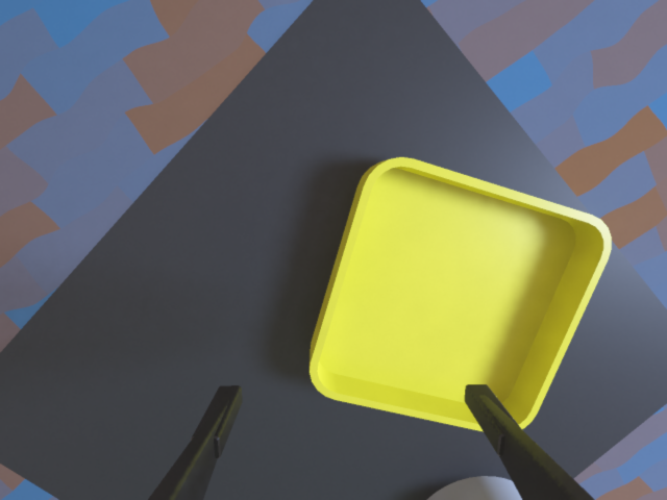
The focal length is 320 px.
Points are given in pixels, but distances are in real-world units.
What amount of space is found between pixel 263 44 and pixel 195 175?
80 millimetres

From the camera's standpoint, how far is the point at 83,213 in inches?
7.29

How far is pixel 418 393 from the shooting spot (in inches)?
8.60

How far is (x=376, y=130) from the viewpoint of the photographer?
18.5 cm

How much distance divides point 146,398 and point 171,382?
0.066 ft

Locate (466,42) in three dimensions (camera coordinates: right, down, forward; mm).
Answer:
(74, -115, 179)

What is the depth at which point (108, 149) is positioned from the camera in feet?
0.587

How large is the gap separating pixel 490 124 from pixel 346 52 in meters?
0.092

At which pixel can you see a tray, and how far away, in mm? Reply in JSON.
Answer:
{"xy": [452, 294], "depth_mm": 206}

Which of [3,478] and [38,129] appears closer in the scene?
[38,129]

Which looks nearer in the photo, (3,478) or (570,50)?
(570,50)

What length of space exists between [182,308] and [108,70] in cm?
13.7

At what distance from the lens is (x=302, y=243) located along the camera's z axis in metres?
0.196

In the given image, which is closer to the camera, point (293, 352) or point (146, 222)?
point (146, 222)

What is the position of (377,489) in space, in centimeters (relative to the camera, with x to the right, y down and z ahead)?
(3.3, 17.6, 23.8)

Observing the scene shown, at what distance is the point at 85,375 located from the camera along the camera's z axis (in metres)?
0.205

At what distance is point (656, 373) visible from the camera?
0.760 ft

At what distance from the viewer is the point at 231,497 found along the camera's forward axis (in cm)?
23.1
